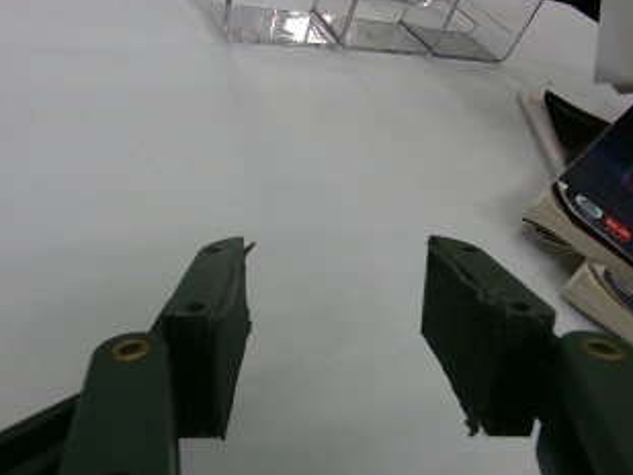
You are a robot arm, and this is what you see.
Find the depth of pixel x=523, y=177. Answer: around 26.2 cm
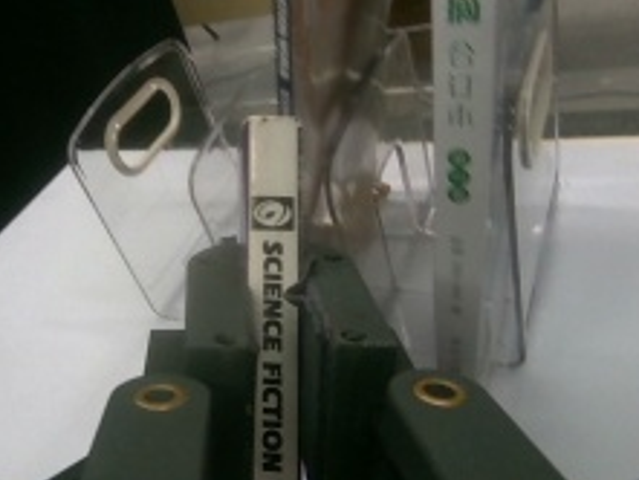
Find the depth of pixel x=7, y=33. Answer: around 141.0 cm
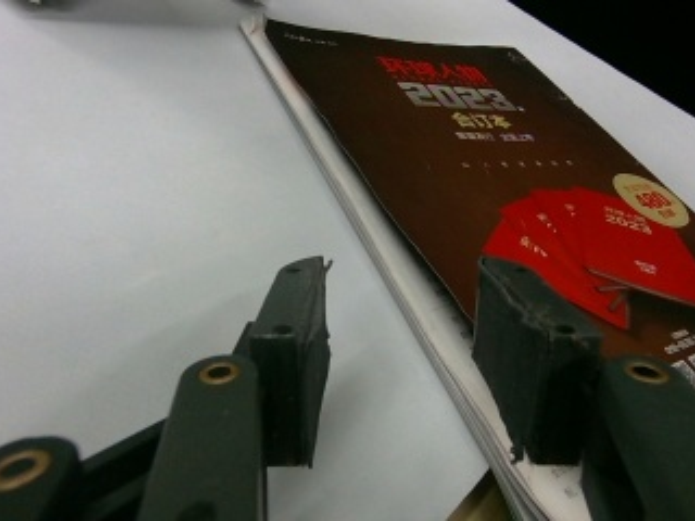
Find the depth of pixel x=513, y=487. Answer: around 12.0 cm
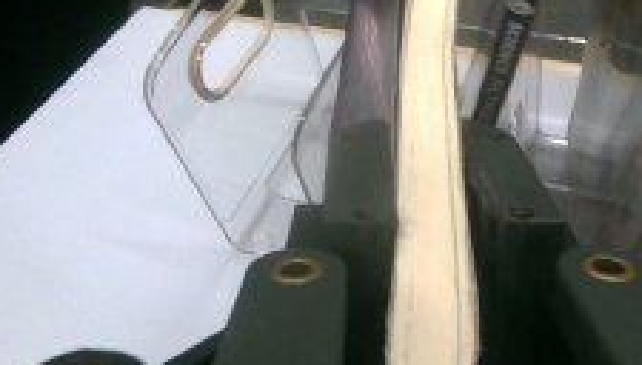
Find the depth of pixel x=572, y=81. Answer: around 41.8 cm
